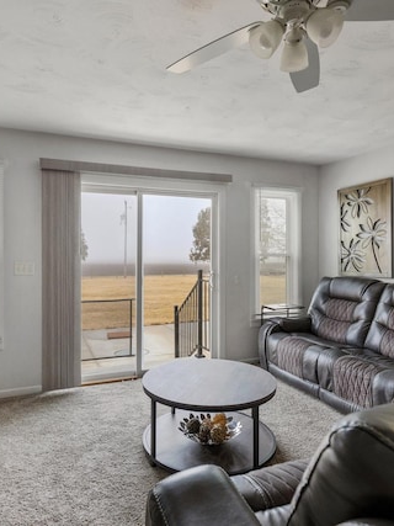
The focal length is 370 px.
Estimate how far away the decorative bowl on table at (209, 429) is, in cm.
230.7
